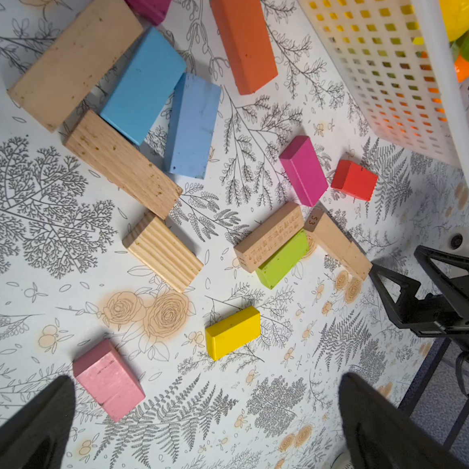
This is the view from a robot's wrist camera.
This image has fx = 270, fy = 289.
The lateral shift required before the jaws line up with the green block at pixel [292, 252] is 8.9 cm to the right.
The left/right displacement of the yellow block at pixel [238, 329] relative to the tool tip is 3.4 cm to the right.
The in-plane displacement between the gripper axis and the pink block at pixel [300, 161] amounts to 8.7 cm to the right and 3.0 cm up.
The remaining forward travel before the fingers are even with the green block at pixel [292, 252] is 17.2 cm.
